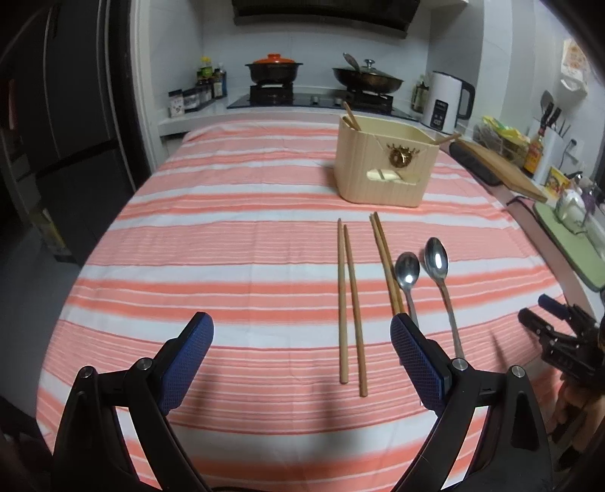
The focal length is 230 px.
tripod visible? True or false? False.
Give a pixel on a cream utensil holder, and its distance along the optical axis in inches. (385,171), 13.2 inches
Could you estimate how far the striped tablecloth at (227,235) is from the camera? 12.2 inches.
